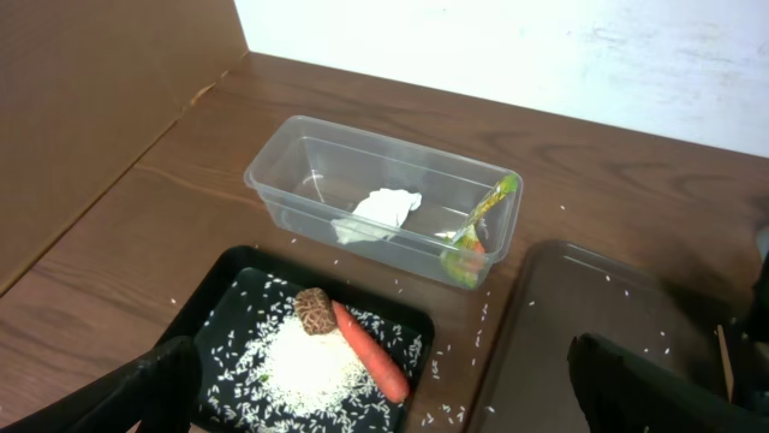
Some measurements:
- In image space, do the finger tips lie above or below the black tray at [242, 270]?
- In the picture, the finger tips are below the black tray at [242, 270].
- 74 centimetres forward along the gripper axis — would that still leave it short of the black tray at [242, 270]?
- nope
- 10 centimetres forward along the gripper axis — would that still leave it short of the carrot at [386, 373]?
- yep
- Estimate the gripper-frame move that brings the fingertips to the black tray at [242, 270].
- In the end effector's frame, the offset from the fingertips to the black tray at [242, 270] is 7.3 inches to the left, 8.1 inches down and 13.5 inches forward.
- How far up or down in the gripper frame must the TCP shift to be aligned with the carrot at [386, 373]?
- The up/down move of the end effector in its own frame that lines it up with the carrot at [386, 373] is 9.7 inches down.
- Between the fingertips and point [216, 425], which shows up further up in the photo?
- In the photo, the fingertips appear further up.
